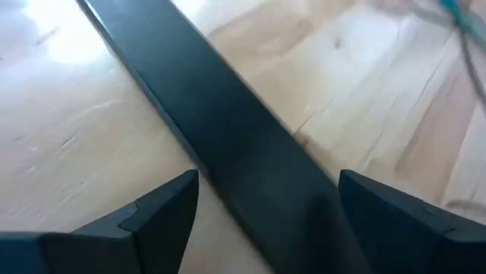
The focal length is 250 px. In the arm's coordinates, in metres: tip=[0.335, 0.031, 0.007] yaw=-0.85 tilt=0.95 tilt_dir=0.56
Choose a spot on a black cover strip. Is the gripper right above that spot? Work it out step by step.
Black cover strip: at (277, 192)
Where the gripper would land: (261, 190)
Error right in the image ≈ 0.008 m
Error up in the image ≈ 0.000 m
Image right, in the arm's axes = (cos(yaw), sin(yaw)) = (cos(-0.85), sin(-0.85)) = (0.660, -0.751)
Image up, in the arm's axes = (-sin(yaw), cos(yaw)) = (0.751, 0.660)
Move = error right * image right + error up * image up = 0.008 * (0.660, -0.751) + 0.000 * (0.751, 0.660) = (0.005, -0.006) m
Target = tip + move = (0.335, 0.031) + (0.005, -0.006) = (0.340, 0.025) m
Length of the move = sqrt(0.005^2 + (-0.006)^2) = 0.008 m
Lined up (within 0.02 m)? 0.008 < 0.02, so yes
